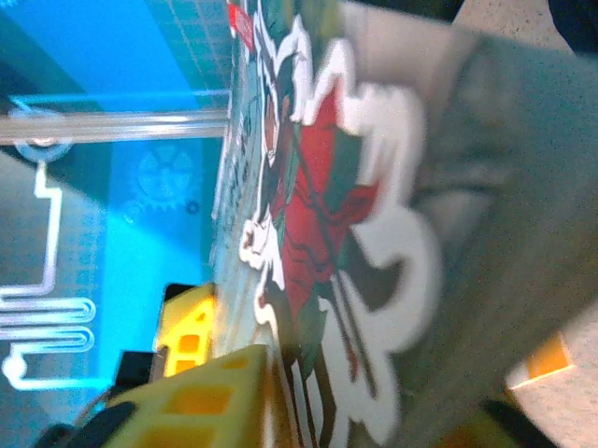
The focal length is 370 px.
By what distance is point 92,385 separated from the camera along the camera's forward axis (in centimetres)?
66.7

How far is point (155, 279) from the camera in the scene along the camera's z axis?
2.318 ft

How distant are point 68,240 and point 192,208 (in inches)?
9.80

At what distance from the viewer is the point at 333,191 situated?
7.5 cm

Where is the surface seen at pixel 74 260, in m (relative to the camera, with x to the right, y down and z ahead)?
(-0.441, 0.065, 0.708)

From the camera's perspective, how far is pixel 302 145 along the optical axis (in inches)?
3.61

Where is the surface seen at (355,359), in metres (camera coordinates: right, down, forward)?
(0.010, 0.023, 0.063)

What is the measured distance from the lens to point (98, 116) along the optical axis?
2.404 ft

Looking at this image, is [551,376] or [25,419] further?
[25,419]

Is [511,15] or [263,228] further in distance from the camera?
[511,15]

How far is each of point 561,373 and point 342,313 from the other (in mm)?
313

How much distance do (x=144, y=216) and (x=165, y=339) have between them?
60.7 cm

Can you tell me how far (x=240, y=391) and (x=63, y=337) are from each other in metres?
0.773

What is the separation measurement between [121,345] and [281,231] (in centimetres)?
70.2

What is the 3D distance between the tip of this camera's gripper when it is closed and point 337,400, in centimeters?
2.4

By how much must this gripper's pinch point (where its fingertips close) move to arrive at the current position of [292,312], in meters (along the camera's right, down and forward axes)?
(-0.003, -0.013, 0.000)

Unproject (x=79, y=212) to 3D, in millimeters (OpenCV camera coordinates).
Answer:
(-441, -31, 726)

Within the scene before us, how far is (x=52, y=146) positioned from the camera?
749 millimetres

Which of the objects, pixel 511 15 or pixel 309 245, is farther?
pixel 511 15

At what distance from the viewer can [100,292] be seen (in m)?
0.698

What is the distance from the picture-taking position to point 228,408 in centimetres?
6.2

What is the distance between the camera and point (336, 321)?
71mm

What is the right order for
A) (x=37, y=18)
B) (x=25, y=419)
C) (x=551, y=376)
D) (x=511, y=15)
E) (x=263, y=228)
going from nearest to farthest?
1. (x=263, y=228)
2. (x=551, y=376)
3. (x=511, y=15)
4. (x=37, y=18)
5. (x=25, y=419)

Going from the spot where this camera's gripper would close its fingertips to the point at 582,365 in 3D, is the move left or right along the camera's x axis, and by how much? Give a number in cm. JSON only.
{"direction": "right", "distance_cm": 20.6}

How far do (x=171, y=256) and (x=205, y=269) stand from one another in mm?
72

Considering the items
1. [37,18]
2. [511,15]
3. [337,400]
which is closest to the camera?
[337,400]

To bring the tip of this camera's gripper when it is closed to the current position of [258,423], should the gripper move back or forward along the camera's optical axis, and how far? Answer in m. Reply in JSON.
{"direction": "back", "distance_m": 0.021}
